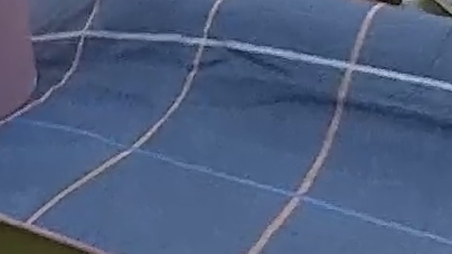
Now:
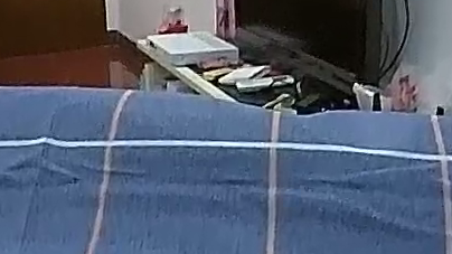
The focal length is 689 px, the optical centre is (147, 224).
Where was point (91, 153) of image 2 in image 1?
out of view
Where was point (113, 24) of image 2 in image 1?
out of view
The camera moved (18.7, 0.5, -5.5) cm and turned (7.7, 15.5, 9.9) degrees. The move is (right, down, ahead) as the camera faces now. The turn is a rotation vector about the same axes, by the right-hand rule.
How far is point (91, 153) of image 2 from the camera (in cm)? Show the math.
Same point in image 1: out of view, so can't triangulate
Depth ≈ 37.3 cm
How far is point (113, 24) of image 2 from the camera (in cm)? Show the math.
Same point in image 1: out of view, so can't triangulate
Depth ≈ 447.1 cm
